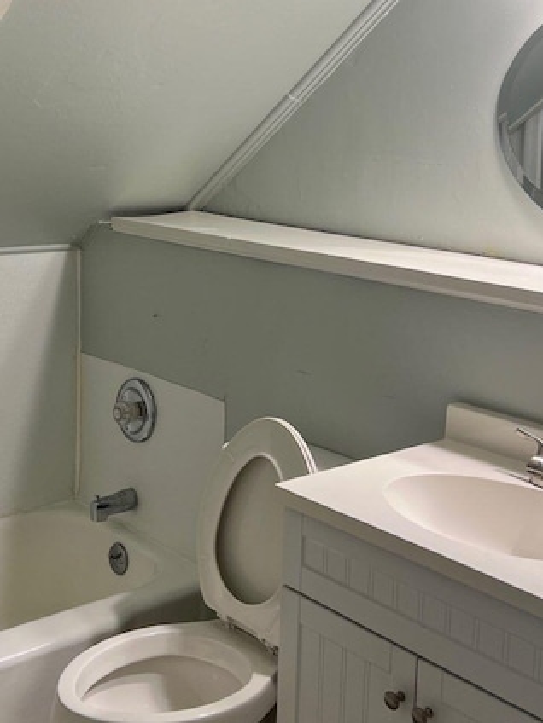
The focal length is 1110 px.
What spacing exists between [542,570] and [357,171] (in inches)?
45.1

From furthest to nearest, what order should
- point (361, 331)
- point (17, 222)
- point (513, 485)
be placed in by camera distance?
1. point (17, 222)
2. point (361, 331)
3. point (513, 485)

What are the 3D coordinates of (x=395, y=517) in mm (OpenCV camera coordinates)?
(181, 230, 1685)

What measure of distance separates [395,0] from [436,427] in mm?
885

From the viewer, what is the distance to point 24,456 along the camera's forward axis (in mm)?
2965

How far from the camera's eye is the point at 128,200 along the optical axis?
2.72 meters

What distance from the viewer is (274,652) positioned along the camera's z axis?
2.14 m

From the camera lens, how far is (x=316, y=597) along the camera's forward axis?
1.78 m

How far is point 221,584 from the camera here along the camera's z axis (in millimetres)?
2216

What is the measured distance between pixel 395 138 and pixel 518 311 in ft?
1.84

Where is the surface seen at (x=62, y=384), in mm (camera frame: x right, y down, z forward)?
(-569, 62, 3006)

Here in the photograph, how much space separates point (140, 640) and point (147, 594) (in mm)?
309

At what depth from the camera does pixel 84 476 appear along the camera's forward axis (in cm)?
307

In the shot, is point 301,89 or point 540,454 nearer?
point 540,454

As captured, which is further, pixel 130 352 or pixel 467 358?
pixel 130 352

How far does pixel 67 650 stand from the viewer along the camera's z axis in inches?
92.3

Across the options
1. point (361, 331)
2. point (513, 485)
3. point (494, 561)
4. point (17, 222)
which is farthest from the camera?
point (17, 222)

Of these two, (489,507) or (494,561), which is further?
(489,507)

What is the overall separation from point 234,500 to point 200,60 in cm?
91

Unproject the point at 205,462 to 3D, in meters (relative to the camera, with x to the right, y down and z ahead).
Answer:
(-0.16, 0.24, 2.66)

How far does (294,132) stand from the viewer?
254 centimetres

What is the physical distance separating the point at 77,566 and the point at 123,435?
0.39 m

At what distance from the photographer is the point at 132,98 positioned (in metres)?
2.32
